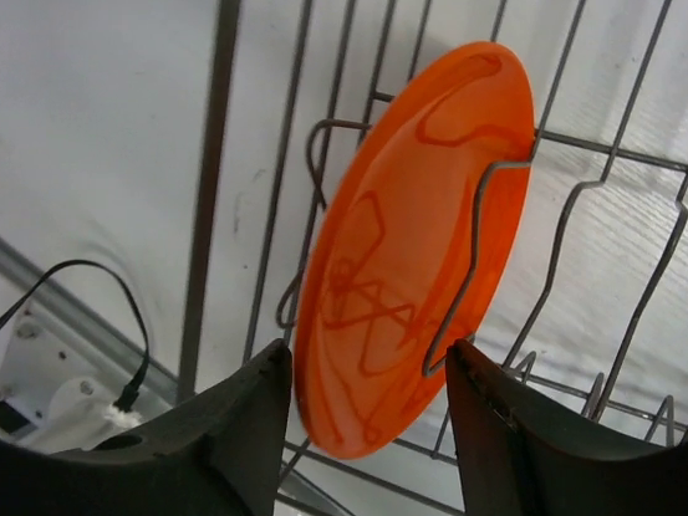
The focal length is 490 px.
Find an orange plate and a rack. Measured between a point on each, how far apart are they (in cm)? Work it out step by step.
Orange plate: at (404, 256), depth: about 15.4 cm
Rack: at (218, 157), depth: about 26.9 cm
Difference across the image: about 11.2 cm
Depth difference = 26.9 - 15.4 = 11.5 cm
Distance = sqrt(difference across the image^2 + depth difference^2) = sqrt(11.2^2 + 11.5^2) = 16.1 cm
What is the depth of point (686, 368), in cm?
23.0
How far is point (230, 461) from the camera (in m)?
0.079
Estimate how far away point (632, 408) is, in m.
0.240
